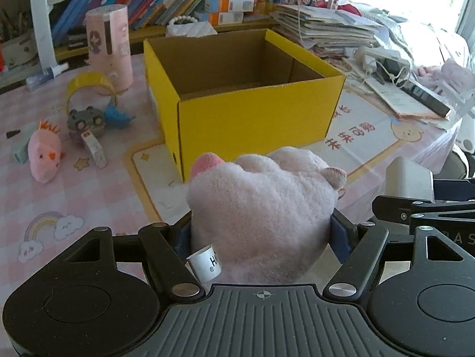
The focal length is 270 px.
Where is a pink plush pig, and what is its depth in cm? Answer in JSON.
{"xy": [264, 208], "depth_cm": 10.8}
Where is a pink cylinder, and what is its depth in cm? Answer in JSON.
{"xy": [110, 47], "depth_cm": 39.3}
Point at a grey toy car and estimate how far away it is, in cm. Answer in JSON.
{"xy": [85, 122], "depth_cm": 32.1}
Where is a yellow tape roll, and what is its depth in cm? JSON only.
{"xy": [88, 84], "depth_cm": 33.2}
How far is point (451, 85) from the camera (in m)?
1.106
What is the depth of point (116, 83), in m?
0.446
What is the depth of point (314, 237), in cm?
11.2
